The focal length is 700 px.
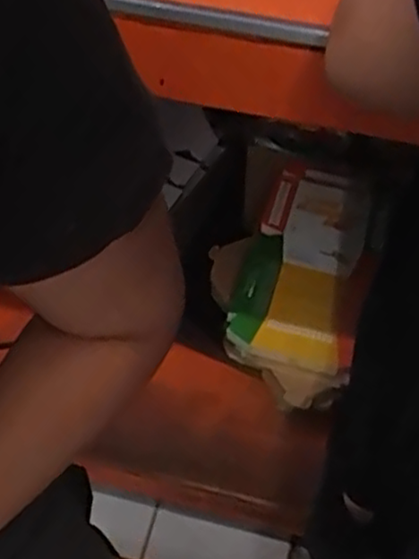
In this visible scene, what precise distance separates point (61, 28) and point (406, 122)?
191 mm

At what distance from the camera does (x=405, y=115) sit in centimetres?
34.8

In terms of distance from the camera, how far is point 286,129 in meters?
1.051

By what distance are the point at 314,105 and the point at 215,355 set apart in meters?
0.623

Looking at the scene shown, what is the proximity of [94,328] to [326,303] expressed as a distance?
0.525 metres

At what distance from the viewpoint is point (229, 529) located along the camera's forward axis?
1.025 meters

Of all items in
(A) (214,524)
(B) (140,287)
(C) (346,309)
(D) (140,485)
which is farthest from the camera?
(A) (214,524)

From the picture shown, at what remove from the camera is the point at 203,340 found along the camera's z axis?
1.037 meters

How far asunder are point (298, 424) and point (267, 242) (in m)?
0.246

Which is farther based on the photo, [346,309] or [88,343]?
[346,309]

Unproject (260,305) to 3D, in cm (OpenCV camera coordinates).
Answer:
(6.4, 3.1, 87.1)

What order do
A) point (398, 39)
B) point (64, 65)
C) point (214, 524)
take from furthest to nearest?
point (214, 524) → point (398, 39) → point (64, 65)

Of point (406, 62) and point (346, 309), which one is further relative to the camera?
point (346, 309)

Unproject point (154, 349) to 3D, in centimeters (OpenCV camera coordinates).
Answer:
(-2.9, 3.7, 37.7)

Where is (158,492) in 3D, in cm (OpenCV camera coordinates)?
(-6.7, 27.8, 93.5)

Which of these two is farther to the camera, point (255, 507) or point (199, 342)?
point (199, 342)

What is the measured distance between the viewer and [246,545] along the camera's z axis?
1010 millimetres

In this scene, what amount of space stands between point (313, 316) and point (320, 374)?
0.067 m

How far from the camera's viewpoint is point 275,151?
100.2cm

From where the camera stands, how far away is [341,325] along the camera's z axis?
2.669 ft

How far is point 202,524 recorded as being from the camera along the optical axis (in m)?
1.038

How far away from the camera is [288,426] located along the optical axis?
3.105ft
